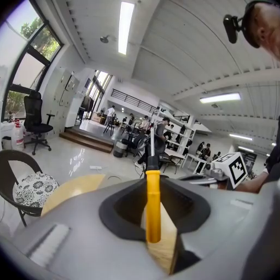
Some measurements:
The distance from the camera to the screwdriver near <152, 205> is 0.09 metres.
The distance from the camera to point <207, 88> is 1.54 metres.
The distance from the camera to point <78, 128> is 2.92 metres.
